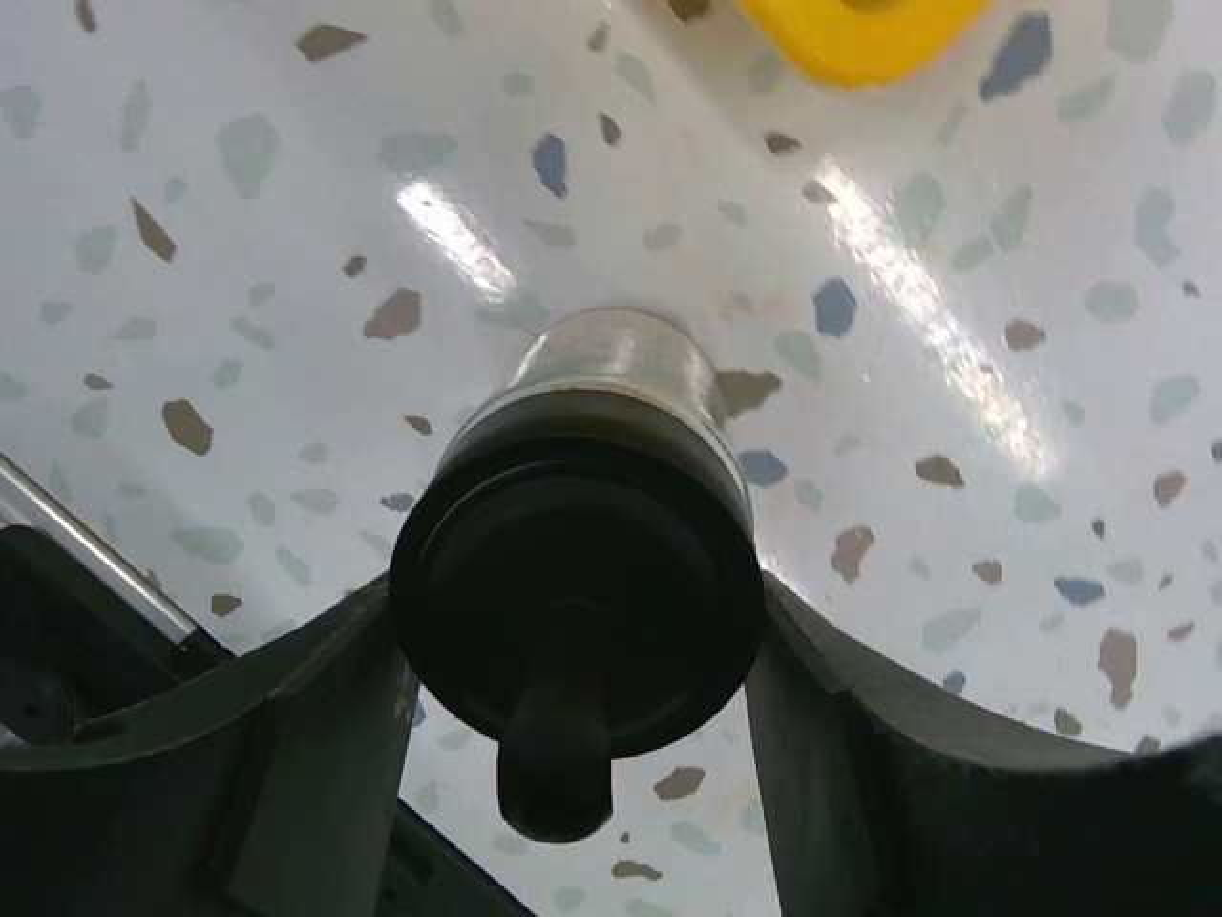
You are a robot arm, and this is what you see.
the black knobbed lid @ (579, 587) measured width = 5.7 centimeters.
